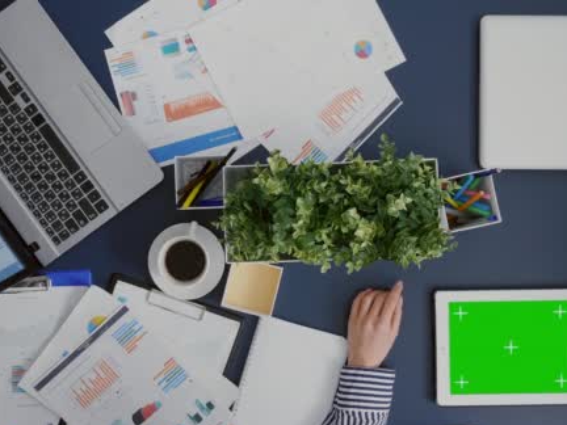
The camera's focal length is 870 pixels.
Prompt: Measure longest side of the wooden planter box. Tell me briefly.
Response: Roughly 1.1 ft at its longest.

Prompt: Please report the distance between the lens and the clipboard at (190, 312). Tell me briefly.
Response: Somewhere near 4.6 ft.

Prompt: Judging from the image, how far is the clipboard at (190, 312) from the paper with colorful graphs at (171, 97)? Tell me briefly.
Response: Just about 1.1 ft.

